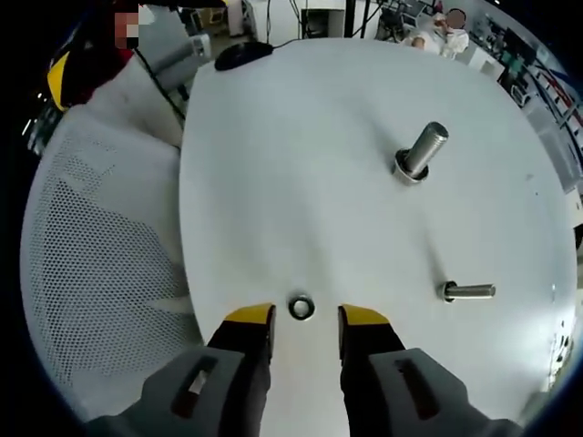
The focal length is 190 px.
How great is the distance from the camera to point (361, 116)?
0.609 ft

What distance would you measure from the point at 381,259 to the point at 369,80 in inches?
9.86

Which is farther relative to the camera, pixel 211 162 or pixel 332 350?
pixel 211 162

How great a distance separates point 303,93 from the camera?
203mm

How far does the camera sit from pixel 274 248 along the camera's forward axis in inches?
5.79

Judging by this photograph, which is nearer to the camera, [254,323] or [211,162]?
[254,323]

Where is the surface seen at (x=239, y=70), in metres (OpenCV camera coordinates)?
(-0.098, -0.254, 0.237)

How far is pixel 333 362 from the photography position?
0.117 meters

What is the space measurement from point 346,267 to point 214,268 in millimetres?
105

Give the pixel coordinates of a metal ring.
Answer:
(302, 307)

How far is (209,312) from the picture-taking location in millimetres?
134

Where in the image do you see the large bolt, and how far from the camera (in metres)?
(422, 151), 0.119 metres

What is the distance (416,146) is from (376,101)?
121 mm

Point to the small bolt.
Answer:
[469,290]

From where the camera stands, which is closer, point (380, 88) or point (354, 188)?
point (354, 188)

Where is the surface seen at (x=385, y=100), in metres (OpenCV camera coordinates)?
(0.114, -0.160, 0.196)

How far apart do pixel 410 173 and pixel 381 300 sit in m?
0.108

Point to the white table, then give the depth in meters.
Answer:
[301,137], 0.179 meters

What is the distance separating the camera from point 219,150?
0.181m

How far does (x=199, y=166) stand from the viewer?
0.176 m

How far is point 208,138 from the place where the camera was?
0.188 m
